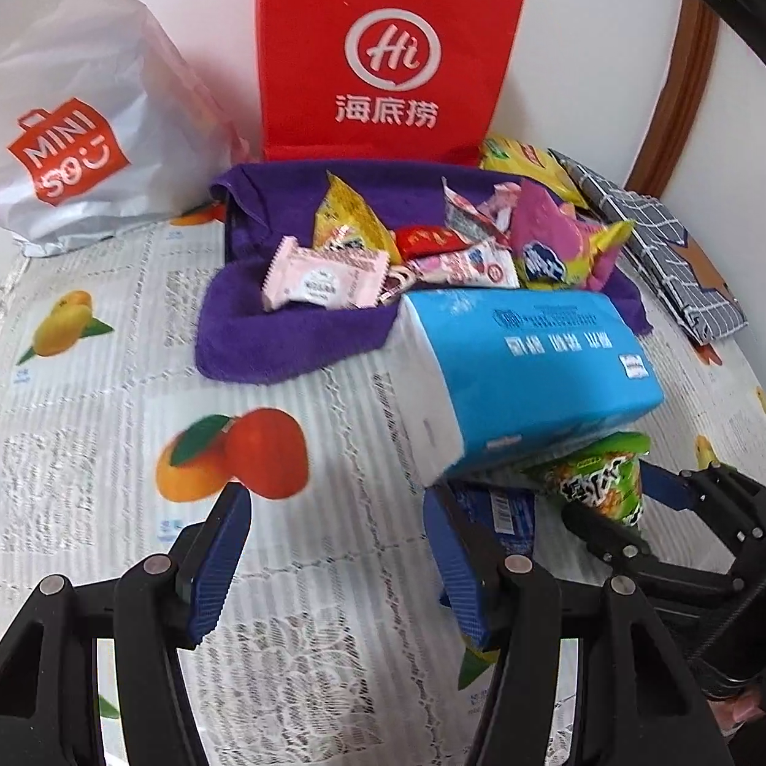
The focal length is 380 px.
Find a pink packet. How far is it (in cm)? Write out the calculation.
Location: (338, 279)
Endpoints: (268, 272), (381, 290)
Size in pixels = sqrt((381 - 268)^2 + (290 - 272)^2) = 114 px
Physical size ≈ 7.3 cm
Depth = focal length * physical size / size in pixels = 380 * 7.3 / 114 = 24.3 cm
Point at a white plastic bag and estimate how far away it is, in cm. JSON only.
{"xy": [79, 127], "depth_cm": 18.1}
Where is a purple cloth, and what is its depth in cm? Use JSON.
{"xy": [246, 343], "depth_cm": 19.3}
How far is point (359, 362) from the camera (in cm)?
22.6
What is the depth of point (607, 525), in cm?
13.5
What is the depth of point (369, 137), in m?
0.295
